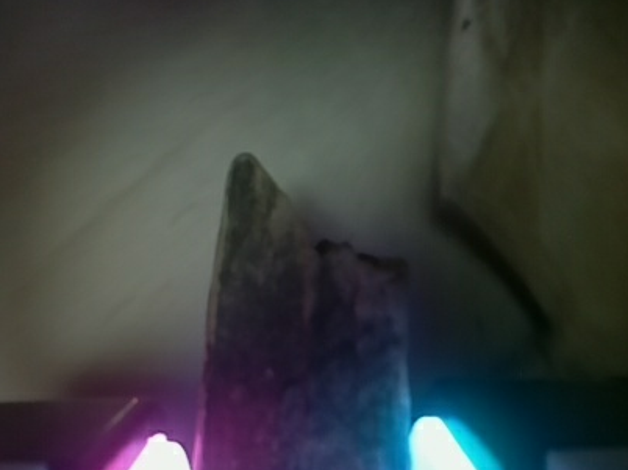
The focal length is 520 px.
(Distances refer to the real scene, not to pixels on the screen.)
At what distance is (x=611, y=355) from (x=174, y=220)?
7.8cm

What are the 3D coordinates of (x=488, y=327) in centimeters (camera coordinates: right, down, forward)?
(3.0, 1.6, 8.9)

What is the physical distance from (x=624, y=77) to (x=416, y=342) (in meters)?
0.056

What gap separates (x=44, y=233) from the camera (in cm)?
8.2

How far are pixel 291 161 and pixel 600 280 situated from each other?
0.056 metres

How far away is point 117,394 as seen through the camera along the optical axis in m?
0.084

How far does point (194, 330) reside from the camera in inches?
3.41

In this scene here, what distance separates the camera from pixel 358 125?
8.7cm

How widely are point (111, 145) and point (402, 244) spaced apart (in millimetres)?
51

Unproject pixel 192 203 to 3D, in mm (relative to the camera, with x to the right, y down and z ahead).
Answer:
(-20, -5, 86)

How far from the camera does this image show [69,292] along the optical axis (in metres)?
0.085

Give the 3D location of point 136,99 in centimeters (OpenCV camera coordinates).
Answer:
(-2.8, -2.2, 8.1)

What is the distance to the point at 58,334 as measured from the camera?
8.5cm

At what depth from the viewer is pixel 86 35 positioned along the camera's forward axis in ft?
0.261

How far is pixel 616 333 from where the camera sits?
88mm

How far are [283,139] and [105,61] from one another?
3.1 centimetres

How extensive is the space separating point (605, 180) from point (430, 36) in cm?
3.8

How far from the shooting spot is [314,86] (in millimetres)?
86
